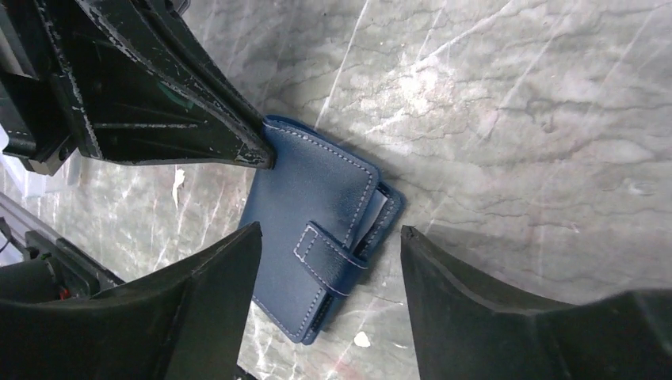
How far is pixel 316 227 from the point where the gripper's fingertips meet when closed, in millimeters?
23

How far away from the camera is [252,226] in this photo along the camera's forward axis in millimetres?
137

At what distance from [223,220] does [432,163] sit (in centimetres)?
15.2

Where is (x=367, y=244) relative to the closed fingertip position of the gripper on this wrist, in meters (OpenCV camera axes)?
(0.018, 0.008, 0.014)

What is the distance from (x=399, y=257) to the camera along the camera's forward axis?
16.5 cm

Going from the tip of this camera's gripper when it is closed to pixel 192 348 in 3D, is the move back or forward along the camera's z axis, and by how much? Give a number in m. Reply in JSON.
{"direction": "back", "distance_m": 0.067}

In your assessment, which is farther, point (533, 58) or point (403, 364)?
point (403, 364)

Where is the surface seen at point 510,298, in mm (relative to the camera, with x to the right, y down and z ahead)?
(35, 23, 71)

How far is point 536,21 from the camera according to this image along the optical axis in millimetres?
120

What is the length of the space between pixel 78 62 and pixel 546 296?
198 millimetres

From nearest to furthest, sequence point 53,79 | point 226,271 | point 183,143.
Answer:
point 226,271 → point 53,79 → point 183,143

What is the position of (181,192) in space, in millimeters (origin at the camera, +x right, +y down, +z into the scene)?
(-121, 3, 259)

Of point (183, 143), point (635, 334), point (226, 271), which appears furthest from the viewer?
point (183, 143)

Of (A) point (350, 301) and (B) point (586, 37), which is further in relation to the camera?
(A) point (350, 301)

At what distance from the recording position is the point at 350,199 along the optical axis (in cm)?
16.1

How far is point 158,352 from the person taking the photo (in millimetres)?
68

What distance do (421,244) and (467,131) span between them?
5.3 centimetres

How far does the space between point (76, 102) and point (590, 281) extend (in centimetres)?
20.9

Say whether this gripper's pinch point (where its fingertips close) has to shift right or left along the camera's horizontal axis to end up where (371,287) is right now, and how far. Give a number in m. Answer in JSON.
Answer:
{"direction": "right", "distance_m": 0.021}

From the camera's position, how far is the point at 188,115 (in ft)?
0.525

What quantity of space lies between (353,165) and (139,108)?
10.1 cm

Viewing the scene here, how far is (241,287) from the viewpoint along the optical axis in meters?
0.120

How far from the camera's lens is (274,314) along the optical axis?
0.626 feet

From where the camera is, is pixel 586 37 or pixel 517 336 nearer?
pixel 517 336

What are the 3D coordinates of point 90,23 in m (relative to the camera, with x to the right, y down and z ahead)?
(-0.092, -0.060, 0.124)

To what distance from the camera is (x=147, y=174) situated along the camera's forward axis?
284 millimetres

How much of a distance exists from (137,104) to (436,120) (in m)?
0.133
